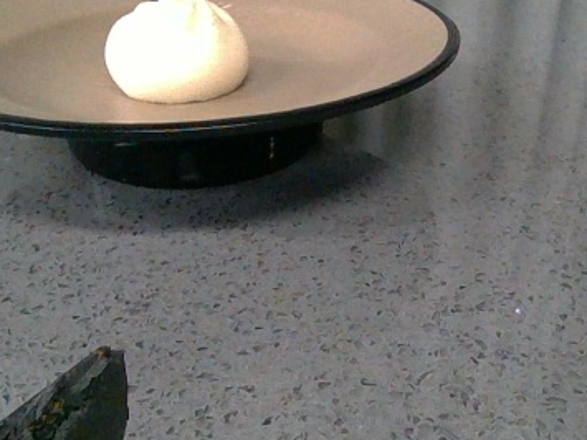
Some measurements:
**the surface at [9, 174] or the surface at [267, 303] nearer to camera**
I'd say the surface at [267, 303].

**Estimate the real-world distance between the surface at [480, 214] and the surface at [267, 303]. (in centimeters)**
About 8.9 cm apart.

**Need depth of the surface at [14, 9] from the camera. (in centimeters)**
The surface at [14, 9] sits about 31.8 cm away.

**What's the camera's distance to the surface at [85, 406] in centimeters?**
I'd say 8.8 cm.

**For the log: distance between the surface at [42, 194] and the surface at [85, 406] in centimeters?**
Around 17.9 cm.

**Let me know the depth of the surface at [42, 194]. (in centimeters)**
25.1 cm.

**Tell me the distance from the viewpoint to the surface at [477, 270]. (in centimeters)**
Roughly 20.3 cm from the viewpoint.

